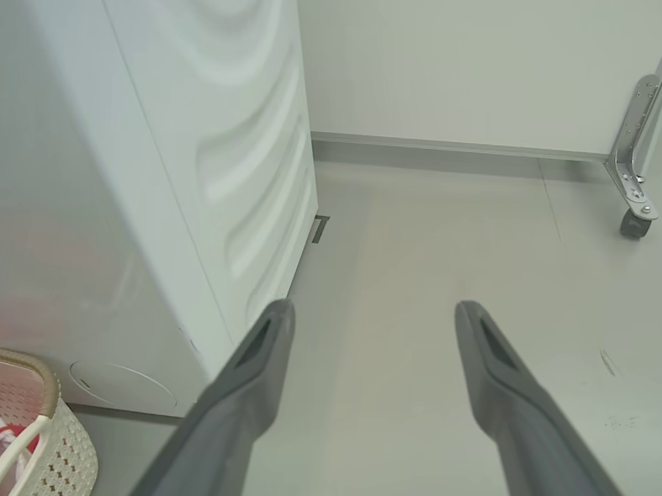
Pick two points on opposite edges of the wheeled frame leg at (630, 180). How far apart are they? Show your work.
Real size ≈ 25.0 cm
Endpoints: (630, 237), (632, 97)
Size in the image = √((632 - 630)² + (237 - 97)²) = 140 px
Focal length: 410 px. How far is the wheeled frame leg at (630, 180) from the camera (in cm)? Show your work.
Distance from the camera = focal length · real size / size in the image = 410 · 25.0 / 140 = 73.2 cm
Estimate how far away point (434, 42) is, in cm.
69.5
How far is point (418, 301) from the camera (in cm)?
63.0
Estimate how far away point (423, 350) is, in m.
0.565
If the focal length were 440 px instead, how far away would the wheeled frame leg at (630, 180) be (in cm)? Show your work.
Distance from the camera = focal length · real size / size in the image = 440 · 25.0 / 140 = 78.6 cm
